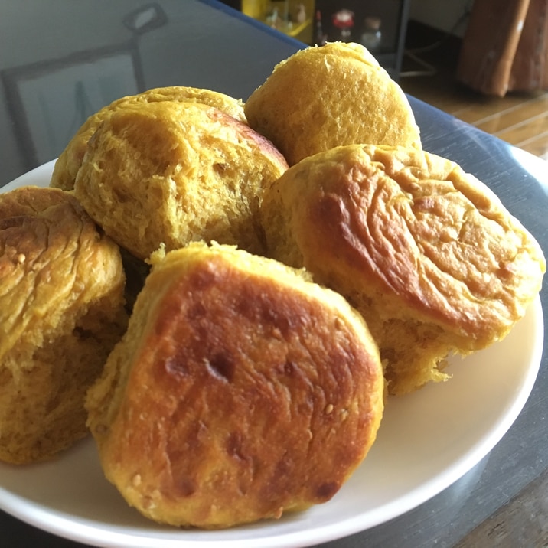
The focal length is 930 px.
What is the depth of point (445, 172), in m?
0.244
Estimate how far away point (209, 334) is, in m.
0.217
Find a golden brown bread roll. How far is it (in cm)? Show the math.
Pixel: (236, 390)
Edges: (102, 466), (362, 319)
Apparent size = √((362 − 102)² + (466 − 319)²) = 299 px
Real size ≈ 7.0 cm
Depth = focal length × real size ÷ apparent size = 930 × 7.0 ÷ 299 = 21.8 cm
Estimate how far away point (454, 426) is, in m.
0.233
